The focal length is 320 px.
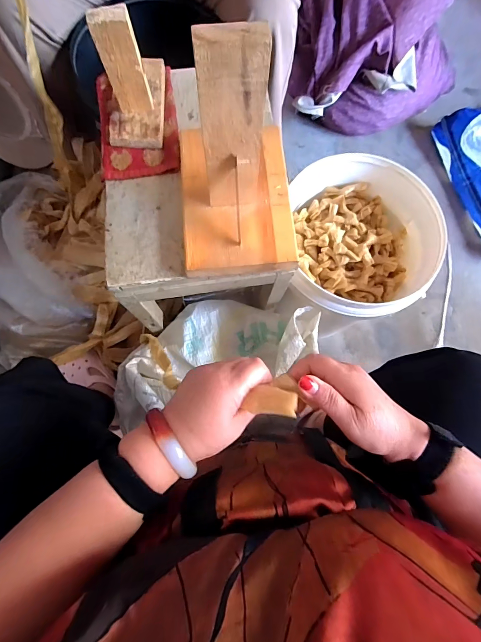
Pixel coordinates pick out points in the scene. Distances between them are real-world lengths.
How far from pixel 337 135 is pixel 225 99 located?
90.0 centimetres

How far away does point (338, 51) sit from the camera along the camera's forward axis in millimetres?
853

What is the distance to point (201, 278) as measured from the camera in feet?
1.39

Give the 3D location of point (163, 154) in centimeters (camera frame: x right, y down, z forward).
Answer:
(-10.9, -23.8, 46.3)

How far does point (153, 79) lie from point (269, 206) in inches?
10.77

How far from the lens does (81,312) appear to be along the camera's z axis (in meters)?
0.71

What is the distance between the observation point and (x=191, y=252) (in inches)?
15.63

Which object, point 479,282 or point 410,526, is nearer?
point 410,526

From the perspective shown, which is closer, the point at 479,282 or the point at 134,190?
the point at 134,190

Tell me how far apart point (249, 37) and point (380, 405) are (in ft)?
1.02

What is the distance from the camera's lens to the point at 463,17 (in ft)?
3.79

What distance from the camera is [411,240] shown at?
645 mm

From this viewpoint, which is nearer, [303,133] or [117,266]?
[117,266]

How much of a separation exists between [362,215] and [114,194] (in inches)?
18.50

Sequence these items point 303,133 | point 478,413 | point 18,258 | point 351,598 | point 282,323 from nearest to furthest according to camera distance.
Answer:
point 351,598 → point 478,413 → point 282,323 → point 18,258 → point 303,133

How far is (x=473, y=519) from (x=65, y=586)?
0.33m

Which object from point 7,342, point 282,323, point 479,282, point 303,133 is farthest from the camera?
point 303,133

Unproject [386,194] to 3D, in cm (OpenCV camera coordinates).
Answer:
(29.8, -25.8, 65.9)

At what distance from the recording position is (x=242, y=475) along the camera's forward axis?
0.32 metres

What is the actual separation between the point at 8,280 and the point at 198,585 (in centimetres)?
71.5

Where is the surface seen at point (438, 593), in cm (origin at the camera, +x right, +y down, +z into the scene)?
(11.4, 15.6, 18.5)

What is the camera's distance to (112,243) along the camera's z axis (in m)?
0.42

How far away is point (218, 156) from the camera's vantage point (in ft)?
1.10
